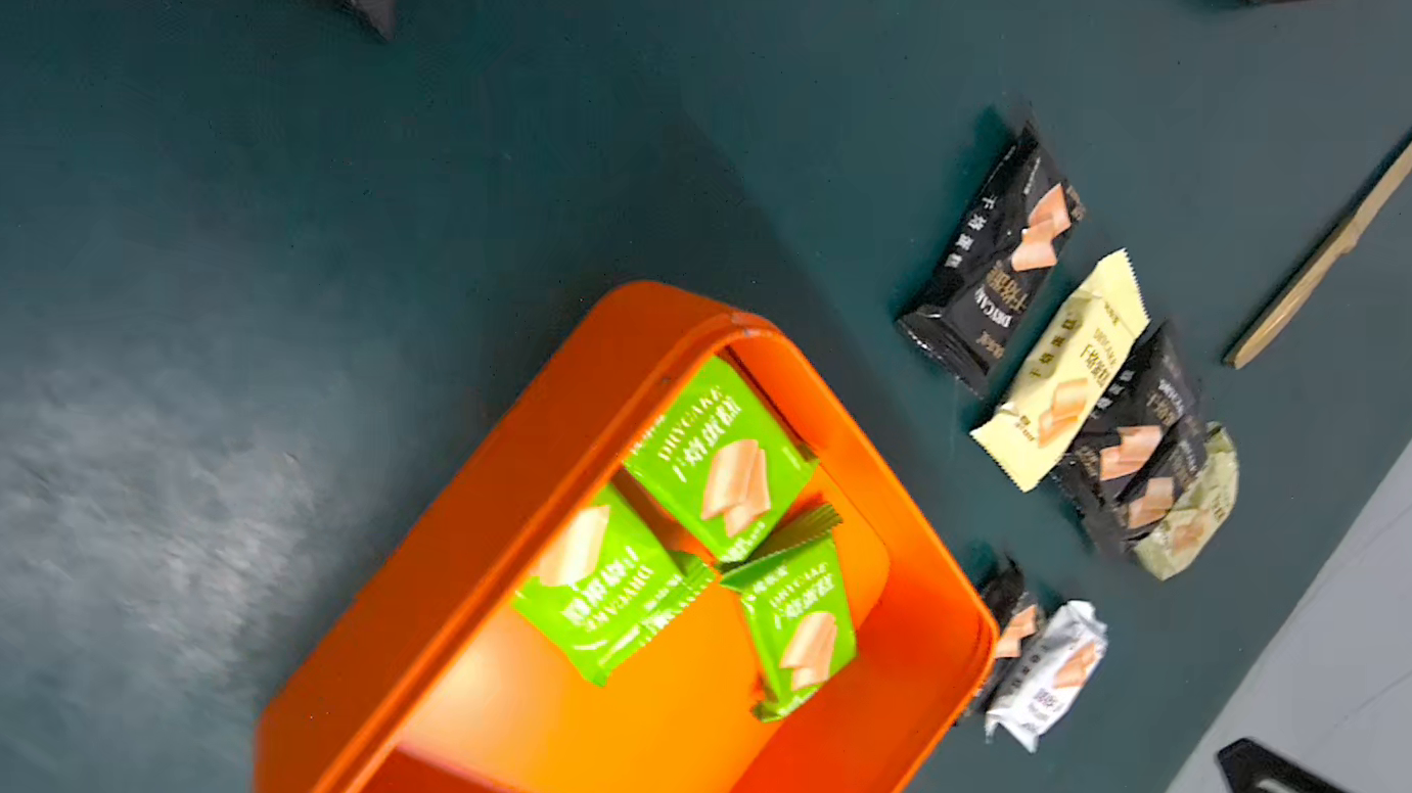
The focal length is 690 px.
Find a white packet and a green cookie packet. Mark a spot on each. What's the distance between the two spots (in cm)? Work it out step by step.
White packet: at (1037, 694), depth ≈ 35.5 cm
Green cookie packet: at (791, 592), depth ≈ 24.6 cm
Difference across the image ≈ 16.1 cm
Depth difference = 35.5 − 24.6 = 10.9 cm
Distance = √(difference across the image² + depth difference²) = √(16.1² + 10.9²) = 19.4 cm
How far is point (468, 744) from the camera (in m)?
0.225
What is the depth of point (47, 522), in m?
0.156
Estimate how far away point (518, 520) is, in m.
0.158
